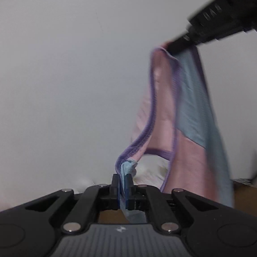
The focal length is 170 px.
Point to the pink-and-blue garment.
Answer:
[184, 120]

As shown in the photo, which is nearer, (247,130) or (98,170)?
(98,170)

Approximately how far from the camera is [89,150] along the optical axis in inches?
30.22

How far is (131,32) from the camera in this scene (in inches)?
32.32

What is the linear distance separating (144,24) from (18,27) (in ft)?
2.449

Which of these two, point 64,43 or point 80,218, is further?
point 64,43

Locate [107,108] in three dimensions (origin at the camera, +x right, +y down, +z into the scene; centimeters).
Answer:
(-9.9, -9.6, 79.0)

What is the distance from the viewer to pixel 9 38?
0.666 meters

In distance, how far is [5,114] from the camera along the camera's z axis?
671 mm

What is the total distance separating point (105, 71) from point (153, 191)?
0.775 meters

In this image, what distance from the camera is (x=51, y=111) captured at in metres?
0.730

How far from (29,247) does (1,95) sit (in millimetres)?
910

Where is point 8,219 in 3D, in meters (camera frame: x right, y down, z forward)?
(-0.052, 0.039, 0.050)

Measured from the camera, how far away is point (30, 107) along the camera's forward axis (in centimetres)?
70.4

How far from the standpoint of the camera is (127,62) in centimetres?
81.2

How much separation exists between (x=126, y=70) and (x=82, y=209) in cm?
81.4

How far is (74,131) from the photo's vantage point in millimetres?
754

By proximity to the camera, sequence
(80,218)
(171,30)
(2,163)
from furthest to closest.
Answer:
(171,30)
(2,163)
(80,218)
